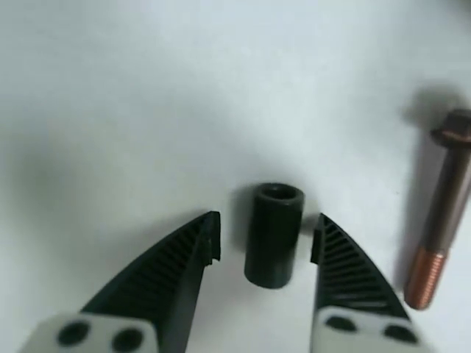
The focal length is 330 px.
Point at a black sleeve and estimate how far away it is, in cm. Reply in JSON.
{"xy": [274, 234], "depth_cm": 12.0}
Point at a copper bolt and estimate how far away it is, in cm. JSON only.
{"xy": [441, 243], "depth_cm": 12.2}
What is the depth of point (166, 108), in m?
0.12
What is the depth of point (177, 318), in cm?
8.9
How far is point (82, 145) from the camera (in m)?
0.12
